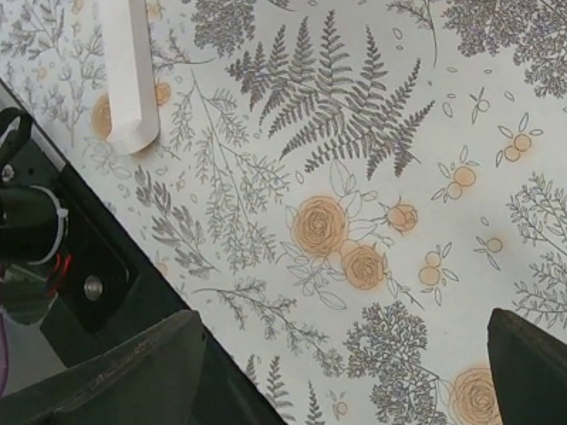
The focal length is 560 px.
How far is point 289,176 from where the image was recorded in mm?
378

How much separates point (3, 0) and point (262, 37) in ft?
0.993

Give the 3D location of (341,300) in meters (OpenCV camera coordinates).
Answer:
(0.037, 0.056, 0.350)

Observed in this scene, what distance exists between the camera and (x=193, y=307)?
1.355 ft

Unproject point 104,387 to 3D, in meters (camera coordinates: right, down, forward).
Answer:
(-0.029, 0.029, 0.093)

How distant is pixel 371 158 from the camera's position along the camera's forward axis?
1.137 ft

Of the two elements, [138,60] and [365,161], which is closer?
[365,161]

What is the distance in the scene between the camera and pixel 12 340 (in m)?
0.523

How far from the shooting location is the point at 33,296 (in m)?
0.511

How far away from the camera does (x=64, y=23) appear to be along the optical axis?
1.682 feet

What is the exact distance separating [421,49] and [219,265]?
199 mm

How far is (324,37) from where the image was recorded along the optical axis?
1.220ft

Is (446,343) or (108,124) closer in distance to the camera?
(446,343)

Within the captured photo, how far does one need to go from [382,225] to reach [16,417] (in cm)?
27.9

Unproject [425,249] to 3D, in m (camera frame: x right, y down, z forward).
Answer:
(0.084, 0.022, 0.323)

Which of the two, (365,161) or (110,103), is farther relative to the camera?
(110,103)

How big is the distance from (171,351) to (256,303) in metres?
0.264

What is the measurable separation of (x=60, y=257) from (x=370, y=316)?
0.282 metres

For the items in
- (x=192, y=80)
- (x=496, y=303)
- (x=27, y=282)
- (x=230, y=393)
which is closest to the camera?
(x=496, y=303)

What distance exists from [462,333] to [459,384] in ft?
0.097

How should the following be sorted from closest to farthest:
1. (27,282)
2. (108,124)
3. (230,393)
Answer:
(230,393)
(108,124)
(27,282)

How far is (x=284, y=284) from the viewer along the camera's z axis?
14.69 inches

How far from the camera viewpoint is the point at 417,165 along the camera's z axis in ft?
1.084
